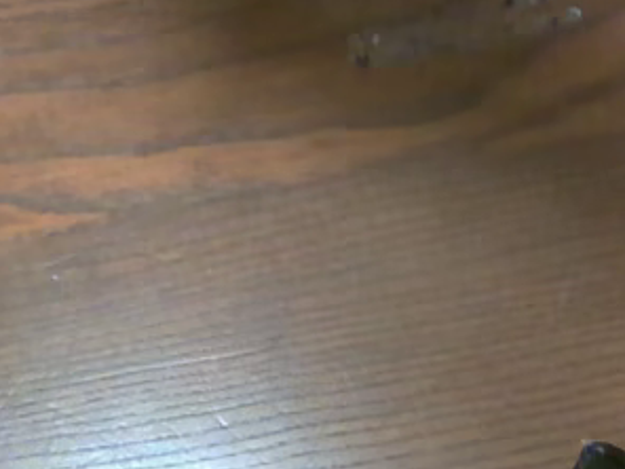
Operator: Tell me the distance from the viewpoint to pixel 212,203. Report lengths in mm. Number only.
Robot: 249
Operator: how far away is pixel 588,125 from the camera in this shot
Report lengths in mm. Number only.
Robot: 266
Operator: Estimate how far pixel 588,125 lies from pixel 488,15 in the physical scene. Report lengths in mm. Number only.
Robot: 53
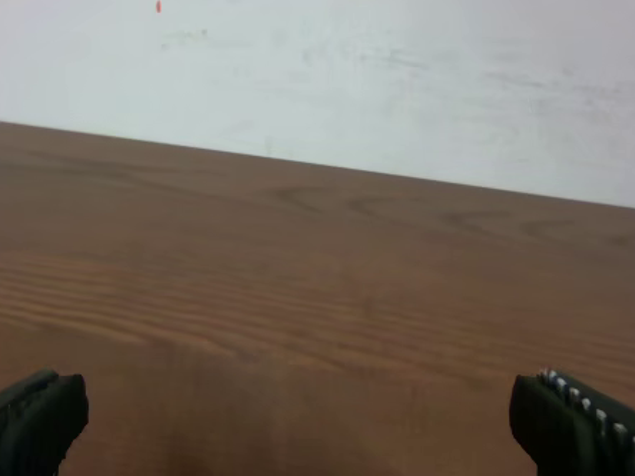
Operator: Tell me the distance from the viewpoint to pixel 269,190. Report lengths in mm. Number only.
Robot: 541
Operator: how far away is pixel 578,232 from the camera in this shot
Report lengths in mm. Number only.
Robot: 558
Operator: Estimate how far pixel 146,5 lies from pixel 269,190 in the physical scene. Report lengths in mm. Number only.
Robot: 260
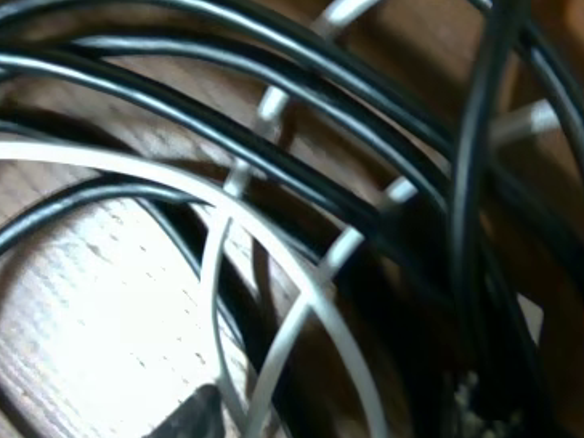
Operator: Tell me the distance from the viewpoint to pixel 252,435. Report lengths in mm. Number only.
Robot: 101
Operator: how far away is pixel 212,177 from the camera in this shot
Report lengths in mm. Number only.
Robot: 99
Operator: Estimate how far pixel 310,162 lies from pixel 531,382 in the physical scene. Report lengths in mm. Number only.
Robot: 52
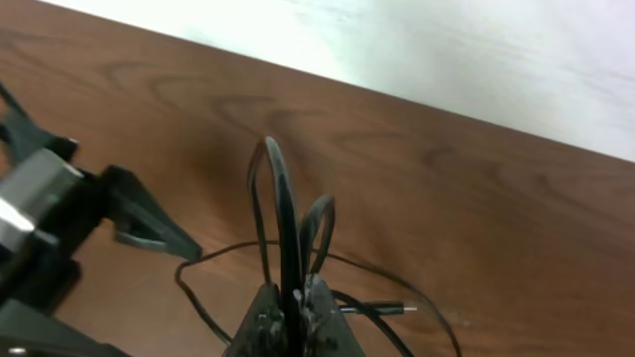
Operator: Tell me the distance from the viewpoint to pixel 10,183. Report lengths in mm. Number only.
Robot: 198
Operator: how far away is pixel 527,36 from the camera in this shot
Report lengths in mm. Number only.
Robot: 534
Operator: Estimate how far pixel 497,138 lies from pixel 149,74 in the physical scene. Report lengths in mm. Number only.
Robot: 566
